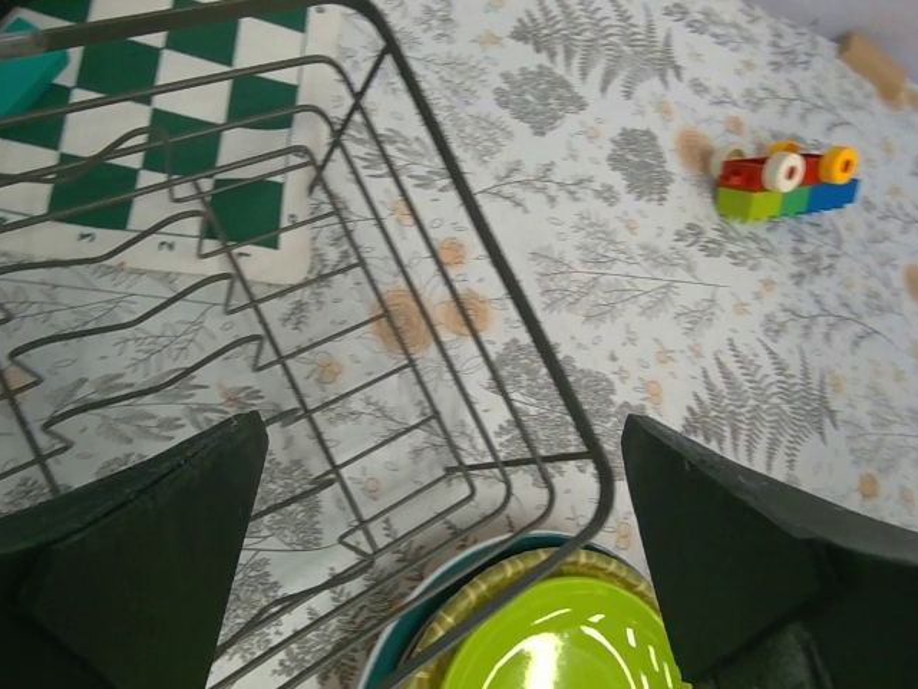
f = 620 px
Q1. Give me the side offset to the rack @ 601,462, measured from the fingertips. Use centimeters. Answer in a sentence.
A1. Compared with the fingertips, the rack @ 601,462 sits off to the side by 6.5 cm to the right.

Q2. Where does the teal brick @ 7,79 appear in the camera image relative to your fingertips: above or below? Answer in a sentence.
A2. The teal brick @ 7,79 appears above the fingertips in the camera image.

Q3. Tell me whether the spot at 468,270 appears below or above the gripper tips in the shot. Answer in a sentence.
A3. The spot at 468,270 appears above the gripper tips in the shot.

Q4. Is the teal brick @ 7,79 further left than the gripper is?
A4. Yep.

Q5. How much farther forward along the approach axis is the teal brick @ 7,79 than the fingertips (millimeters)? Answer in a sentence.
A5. To be level with the teal brick @ 7,79, the gripper must still advance 205 mm.

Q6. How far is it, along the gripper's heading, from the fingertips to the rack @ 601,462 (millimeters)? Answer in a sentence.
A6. Projected onto the approach axis, the distance from the fingertips to the rack @ 601,462 comes to 45 mm.

